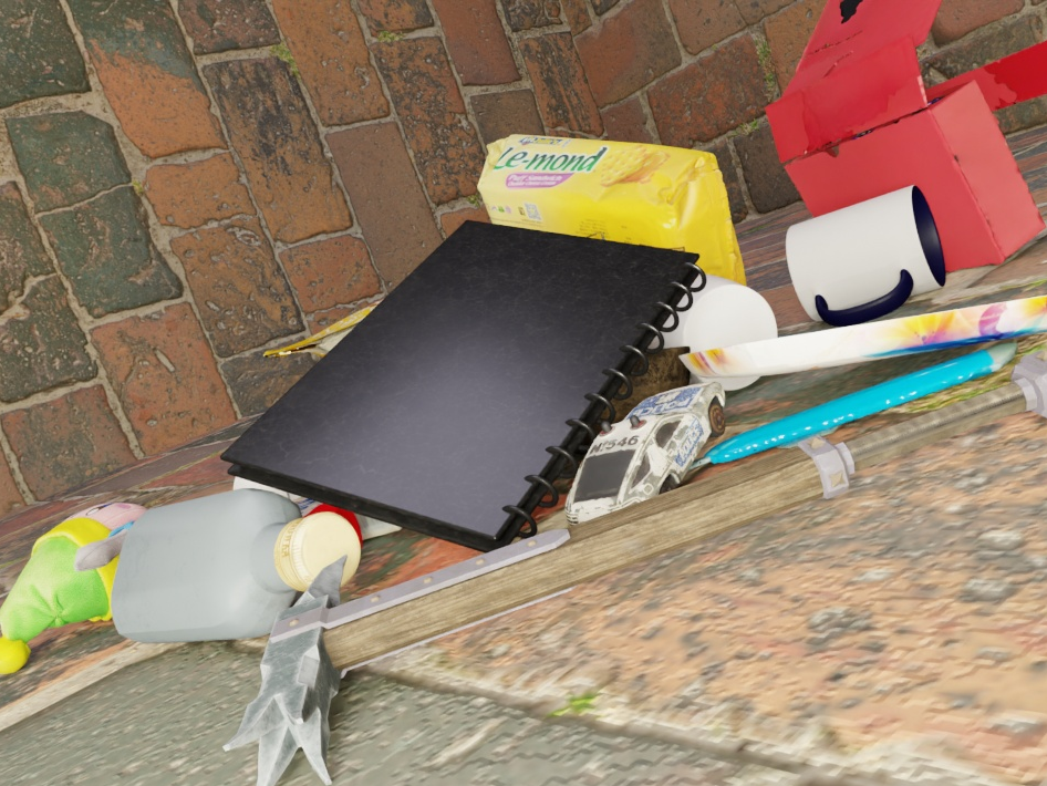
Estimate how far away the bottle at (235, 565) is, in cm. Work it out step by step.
Opposite edges: (114, 574), (360, 559)
Real size ~ 12.2 cm
Apparent size = sqrt((360 - 114)**2 + (574 - 559)**2) = 246 px
Focal length ~ 1020 px
Distance = focal length * real size / apparent size = 1020 * 12.2 / 246 = 50.6 cm
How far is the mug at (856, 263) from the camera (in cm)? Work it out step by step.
Opposite edges: (792, 284), (938, 235)
Real size ~ 11.5 cm
Apparent size = sqrt((938 - 792)**2 + (284 - 235)**2) = 154 px
Distance = focal length * real size / apparent size = 1020 * 11.5 / 154 = 76.2 cm
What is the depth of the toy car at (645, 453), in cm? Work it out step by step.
Opposite edges: (566, 517), (724, 392)
Real size ~ 9.4 cm
Apparent size = sqrt((724 - 566)**2 + (517 - 392)**2) = 201 px
Distance = focal length * real size / apparent size = 1020 * 9.4 / 201 = 47.7 cm
